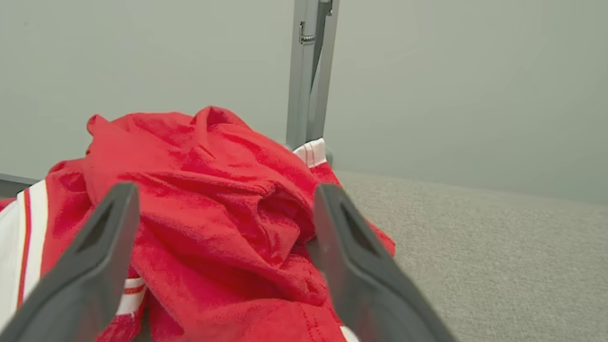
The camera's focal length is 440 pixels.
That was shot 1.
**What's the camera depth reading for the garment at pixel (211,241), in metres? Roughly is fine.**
0.21 m.

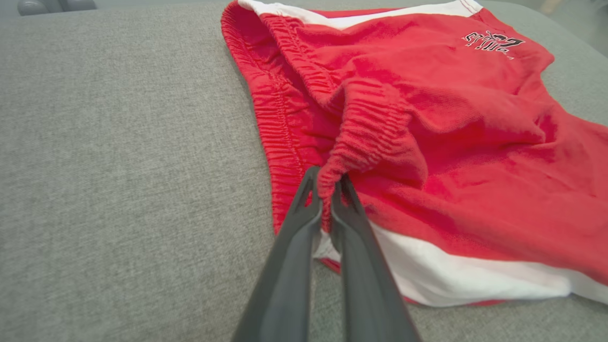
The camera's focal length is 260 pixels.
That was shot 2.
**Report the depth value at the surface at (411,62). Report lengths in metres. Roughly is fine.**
0.19 m.

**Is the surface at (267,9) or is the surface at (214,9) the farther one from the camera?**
The surface at (214,9).

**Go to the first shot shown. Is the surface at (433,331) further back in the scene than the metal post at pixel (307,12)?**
No.

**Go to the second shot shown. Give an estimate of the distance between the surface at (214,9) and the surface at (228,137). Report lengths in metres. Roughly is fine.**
0.15 m.

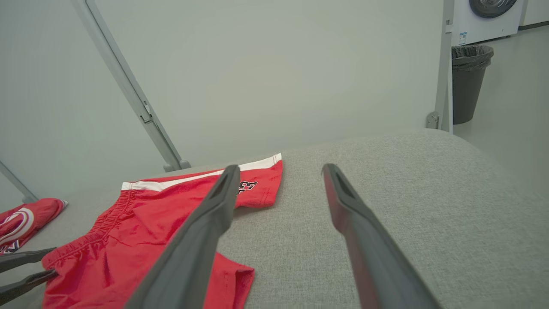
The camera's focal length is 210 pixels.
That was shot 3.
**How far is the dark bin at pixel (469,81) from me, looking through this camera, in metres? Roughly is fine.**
0.82 m.

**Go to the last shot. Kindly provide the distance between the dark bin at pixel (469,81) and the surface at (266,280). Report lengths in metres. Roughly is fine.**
1.09 m.

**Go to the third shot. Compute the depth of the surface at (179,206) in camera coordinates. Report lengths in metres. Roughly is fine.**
0.32 m.

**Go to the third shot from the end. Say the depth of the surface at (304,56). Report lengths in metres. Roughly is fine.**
0.67 m.

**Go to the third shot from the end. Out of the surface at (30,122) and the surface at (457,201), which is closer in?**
The surface at (457,201).

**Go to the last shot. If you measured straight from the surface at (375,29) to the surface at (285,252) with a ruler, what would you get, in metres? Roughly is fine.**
0.58 m.

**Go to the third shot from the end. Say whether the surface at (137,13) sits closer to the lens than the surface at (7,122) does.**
Yes.

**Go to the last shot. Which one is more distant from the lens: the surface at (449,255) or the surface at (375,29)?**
The surface at (375,29).

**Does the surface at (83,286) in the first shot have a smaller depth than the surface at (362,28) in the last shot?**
Yes.

